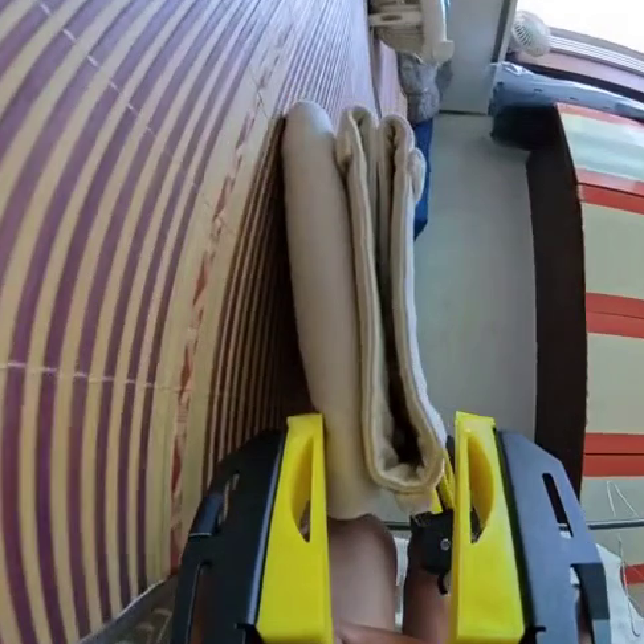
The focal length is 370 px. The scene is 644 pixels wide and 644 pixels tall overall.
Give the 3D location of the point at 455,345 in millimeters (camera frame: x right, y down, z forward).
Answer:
(809, 122, 2201)

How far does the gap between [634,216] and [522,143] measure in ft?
3.406

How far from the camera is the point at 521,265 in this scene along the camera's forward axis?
2.192m

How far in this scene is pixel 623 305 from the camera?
1.336 meters

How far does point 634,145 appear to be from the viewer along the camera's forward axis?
1.490 metres

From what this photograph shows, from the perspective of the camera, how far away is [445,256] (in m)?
2.300

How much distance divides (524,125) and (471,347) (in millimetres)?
1454

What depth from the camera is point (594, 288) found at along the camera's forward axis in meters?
1.402

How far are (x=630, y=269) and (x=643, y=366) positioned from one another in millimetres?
451

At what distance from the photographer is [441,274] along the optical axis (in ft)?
7.498

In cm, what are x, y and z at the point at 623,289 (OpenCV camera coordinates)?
(132.2, -22.6, 134.8)

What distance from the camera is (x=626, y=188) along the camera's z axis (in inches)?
55.94

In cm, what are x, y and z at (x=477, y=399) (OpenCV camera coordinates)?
(94.4, 44.6, 210.8)

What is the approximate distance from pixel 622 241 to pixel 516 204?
0.966 m

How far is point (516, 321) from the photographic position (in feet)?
7.016

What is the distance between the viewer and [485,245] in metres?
2.263

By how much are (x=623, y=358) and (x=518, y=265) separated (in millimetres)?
1033
